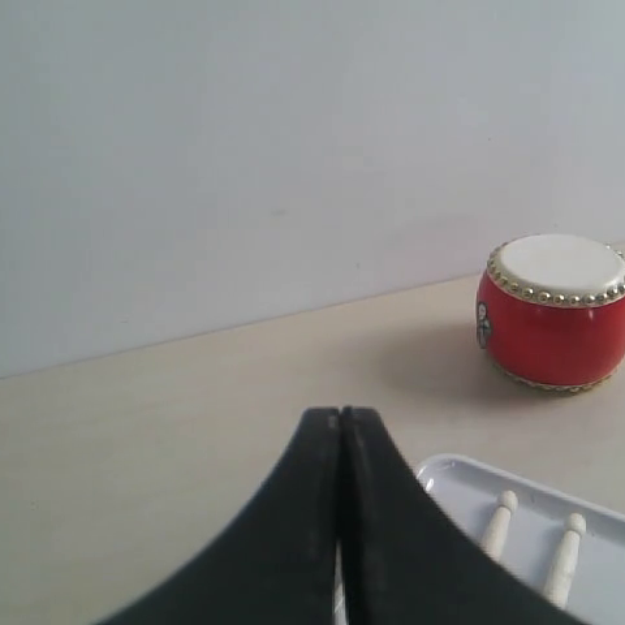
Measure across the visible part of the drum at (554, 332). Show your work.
Actual size ~ 14.6 cm
Edges: (549, 389), (563, 234)
Size in the image = sqrt((563 - 549)**2 + (389 - 234)**2) = 156 px
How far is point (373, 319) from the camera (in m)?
0.703
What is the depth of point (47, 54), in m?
0.522
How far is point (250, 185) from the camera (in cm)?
63.1
